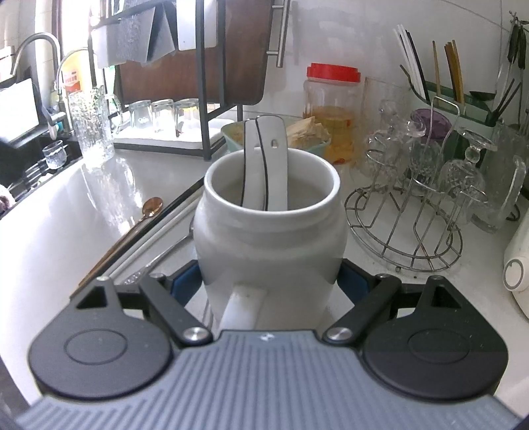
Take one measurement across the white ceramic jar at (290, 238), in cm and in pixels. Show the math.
Real size ≈ 6.7 cm
Endpoints: (194, 240), (346, 238)
Size in the image = √((346 − 194)² + (240 − 238)²) = 152 px
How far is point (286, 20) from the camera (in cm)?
34.9
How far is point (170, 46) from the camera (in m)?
0.338
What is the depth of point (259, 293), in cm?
9.4
